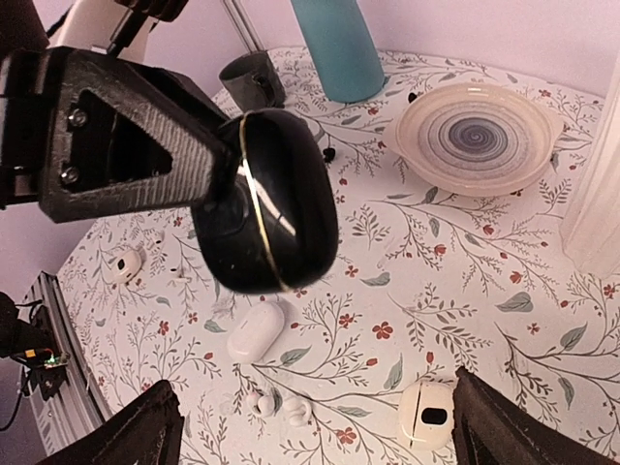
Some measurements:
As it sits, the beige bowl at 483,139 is 2.7 cm tall.
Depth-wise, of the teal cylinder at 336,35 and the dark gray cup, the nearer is the teal cylinder.
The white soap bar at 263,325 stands 2.4 cm high.
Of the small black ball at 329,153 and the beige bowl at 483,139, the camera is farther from the small black ball.
